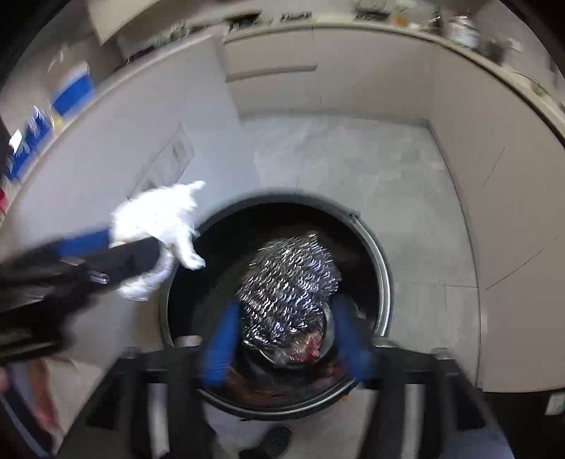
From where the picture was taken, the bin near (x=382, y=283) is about 18.4cm away.
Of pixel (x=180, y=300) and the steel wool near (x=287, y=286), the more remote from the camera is pixel (x=180, y=300).
